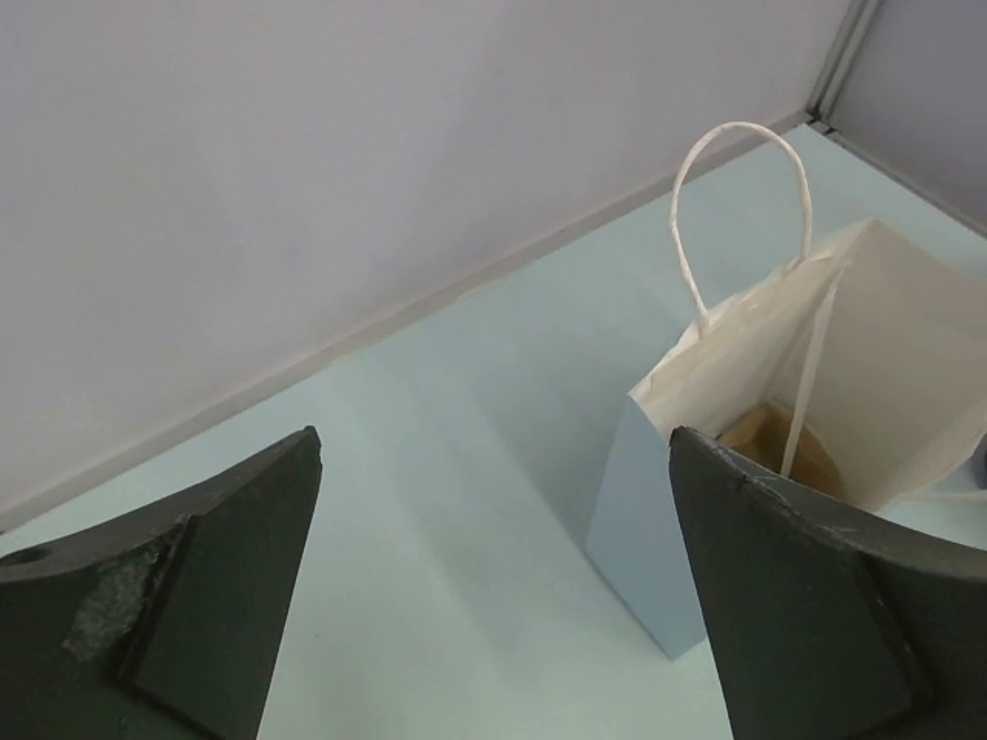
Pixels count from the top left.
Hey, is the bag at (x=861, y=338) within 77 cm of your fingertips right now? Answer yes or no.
yes
